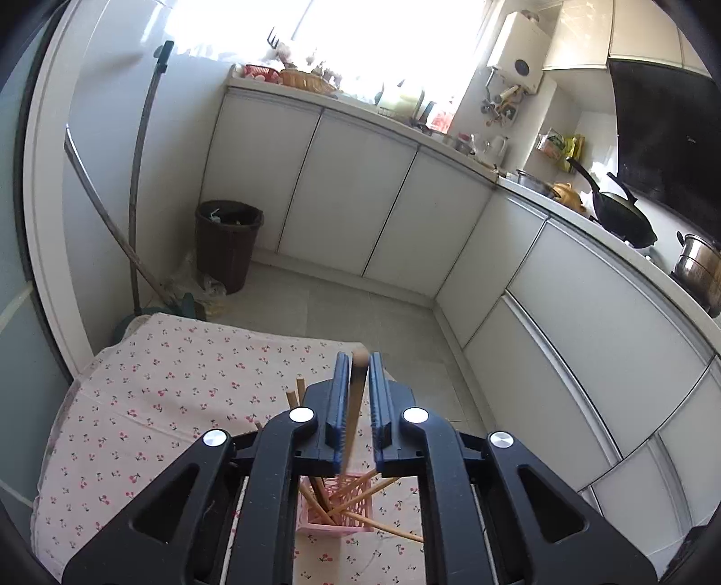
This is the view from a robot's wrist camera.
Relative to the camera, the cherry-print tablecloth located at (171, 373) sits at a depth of 37.1 cm.
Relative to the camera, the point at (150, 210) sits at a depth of 61.9 cm.
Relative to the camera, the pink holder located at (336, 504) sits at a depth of 25.6 cm.
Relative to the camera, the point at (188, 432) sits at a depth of 31.1 cm.
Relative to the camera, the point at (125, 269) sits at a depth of 55.5 cm.
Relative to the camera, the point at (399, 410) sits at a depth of 8.8 cm.
